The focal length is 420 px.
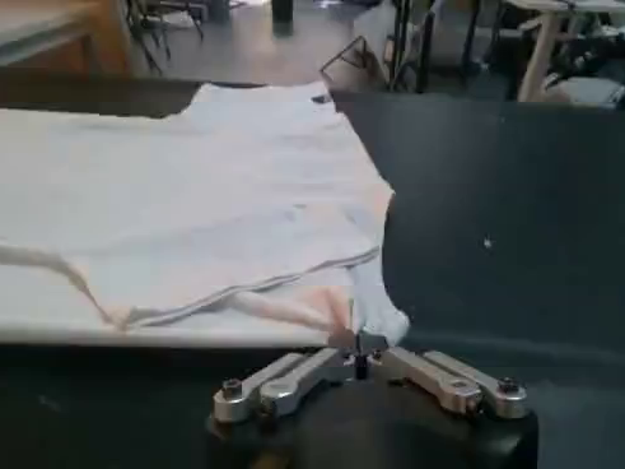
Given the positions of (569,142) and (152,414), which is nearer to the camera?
(152,414)

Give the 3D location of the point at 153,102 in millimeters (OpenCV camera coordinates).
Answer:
(-212, -175, 566)

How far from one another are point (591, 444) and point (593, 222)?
219 millimetres

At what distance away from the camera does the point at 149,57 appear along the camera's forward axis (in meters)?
3.474

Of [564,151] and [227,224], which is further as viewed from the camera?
[564,151]

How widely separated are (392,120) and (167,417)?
425mm

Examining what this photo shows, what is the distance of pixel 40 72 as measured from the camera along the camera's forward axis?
0.662 meters

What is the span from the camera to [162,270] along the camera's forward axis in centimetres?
28.0

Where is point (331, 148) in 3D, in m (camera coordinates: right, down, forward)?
(0.021, -0.093, 0.453)

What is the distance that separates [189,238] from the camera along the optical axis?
311mm

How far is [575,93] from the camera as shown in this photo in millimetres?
2519

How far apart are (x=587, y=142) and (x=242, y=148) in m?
0.408

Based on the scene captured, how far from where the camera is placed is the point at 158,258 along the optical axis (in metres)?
0.291

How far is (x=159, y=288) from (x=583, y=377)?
0.262 meters

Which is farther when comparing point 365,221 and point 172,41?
point 172,41

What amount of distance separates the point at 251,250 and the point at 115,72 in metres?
1.150

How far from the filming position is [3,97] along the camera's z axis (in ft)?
1.899

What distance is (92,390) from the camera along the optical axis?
23.2cm

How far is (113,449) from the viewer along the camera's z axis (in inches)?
8.10

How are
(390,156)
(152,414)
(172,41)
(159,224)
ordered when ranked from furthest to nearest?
(172,41)
(390,156)
(159,224)
(152,414)

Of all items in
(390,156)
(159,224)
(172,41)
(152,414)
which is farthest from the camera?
(172,41)

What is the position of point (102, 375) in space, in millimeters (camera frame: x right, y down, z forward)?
(-119, 80, 239)
